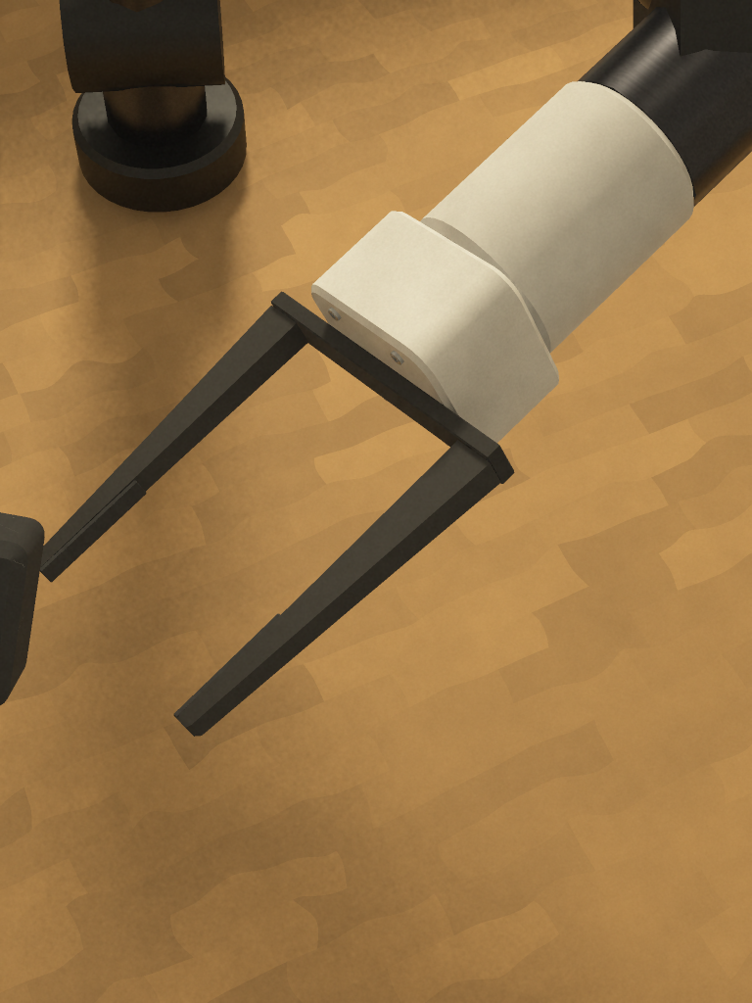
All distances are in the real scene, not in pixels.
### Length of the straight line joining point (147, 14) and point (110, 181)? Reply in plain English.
Approximately 11.3 cm.

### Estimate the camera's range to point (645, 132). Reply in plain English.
About 55.4 cm from the camera.

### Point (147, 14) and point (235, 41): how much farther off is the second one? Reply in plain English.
About 17.5 cm.

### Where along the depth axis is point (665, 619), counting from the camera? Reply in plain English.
Looks like 85.0 cm.

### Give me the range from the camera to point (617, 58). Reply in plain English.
Somewhere near 57.1 cm.

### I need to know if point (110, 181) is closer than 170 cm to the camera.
yep

